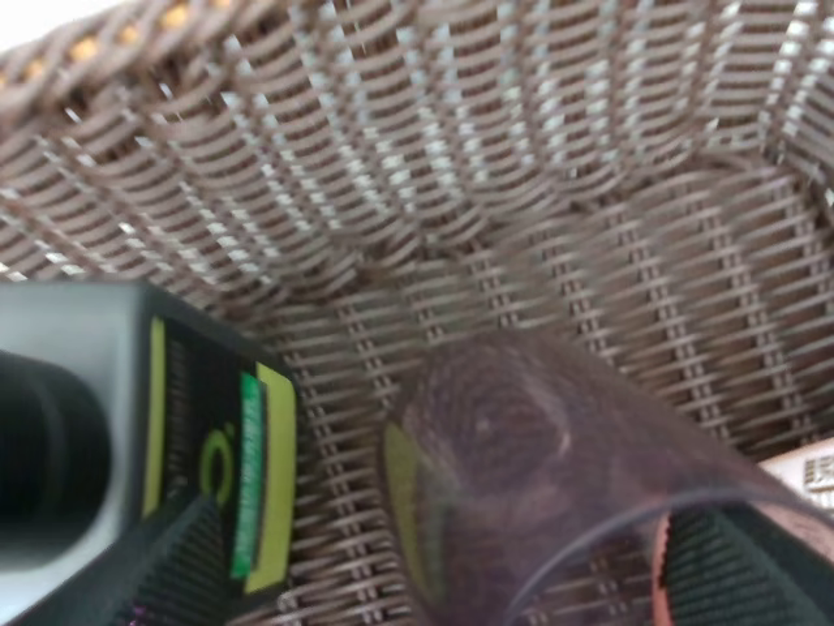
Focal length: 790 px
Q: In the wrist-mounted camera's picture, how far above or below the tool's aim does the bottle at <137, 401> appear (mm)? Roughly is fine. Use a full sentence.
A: In the end effector frame, the vertical misalignment between the approach axis and the bottle at <137, 401> is 14 mm up.
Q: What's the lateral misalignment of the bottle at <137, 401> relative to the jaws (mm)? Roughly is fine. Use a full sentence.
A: Measured left/right from the fingertips, the bottle at <137, 401> sits 49 mm to the left.
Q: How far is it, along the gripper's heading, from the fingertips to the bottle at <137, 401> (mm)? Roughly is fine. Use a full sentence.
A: For the fingertips to be even with the bottle at <137, 401>, the arm must advance 11 mm.
